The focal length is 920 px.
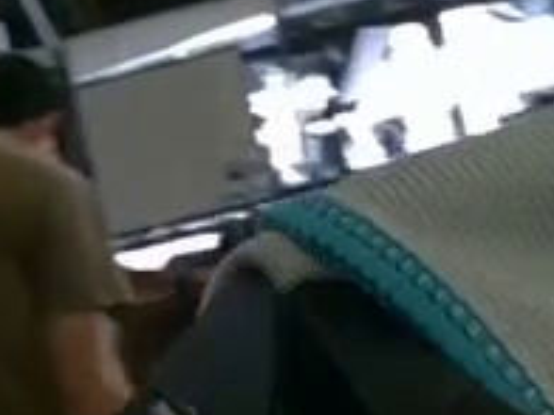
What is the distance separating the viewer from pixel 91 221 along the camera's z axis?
4.002 feet

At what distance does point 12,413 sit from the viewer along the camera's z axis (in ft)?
3.77

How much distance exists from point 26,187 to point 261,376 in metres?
1.15

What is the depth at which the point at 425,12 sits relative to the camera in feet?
14.14

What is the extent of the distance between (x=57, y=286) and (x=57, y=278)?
0.01 meters

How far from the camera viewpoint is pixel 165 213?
13.832 ft

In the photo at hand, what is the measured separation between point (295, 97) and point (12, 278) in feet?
10.77

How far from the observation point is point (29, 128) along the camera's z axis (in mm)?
1307

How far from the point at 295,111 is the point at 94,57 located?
1.03 metres

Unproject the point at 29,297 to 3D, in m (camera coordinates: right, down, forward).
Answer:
(-0.317, 0.115, 1.160)

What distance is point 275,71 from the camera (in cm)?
435.7

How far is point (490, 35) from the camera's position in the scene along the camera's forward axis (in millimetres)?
4267

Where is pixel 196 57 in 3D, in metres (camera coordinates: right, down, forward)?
(-0.380, -0.697, 4.232)

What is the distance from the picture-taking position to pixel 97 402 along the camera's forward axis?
1.17 meters

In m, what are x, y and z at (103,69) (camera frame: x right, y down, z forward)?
(-0.858, -0.680, 4.440)

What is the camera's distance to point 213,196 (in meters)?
4.21

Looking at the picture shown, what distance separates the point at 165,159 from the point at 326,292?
4.16 m
